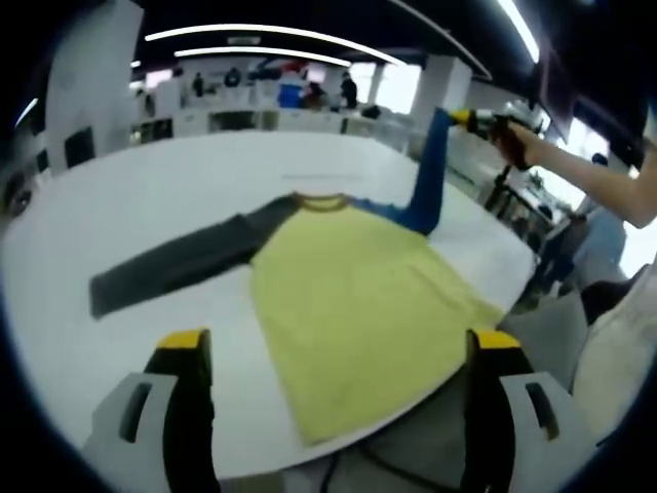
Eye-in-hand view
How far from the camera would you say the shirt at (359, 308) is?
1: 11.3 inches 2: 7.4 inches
1
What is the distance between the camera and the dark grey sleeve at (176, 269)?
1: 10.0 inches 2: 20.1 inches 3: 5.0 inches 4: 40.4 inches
1
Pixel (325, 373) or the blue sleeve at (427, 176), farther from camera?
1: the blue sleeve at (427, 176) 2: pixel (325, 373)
1
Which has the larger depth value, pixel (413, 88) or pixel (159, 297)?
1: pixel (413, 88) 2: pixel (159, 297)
1
